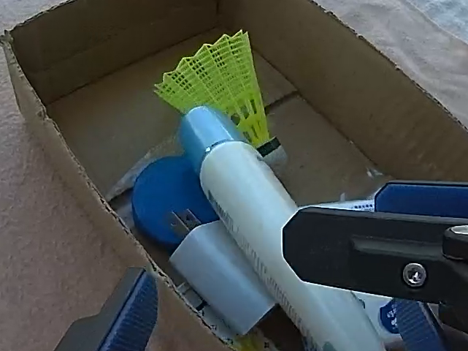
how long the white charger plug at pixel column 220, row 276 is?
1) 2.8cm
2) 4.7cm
2) 4.7cm
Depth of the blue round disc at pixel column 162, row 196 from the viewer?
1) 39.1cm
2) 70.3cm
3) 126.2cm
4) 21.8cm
4) 21.8cm
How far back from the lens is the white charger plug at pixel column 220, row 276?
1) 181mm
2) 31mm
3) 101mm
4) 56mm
1) 181mm
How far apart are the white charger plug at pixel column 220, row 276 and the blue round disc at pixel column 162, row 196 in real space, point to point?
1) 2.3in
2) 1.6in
1) 2.3in
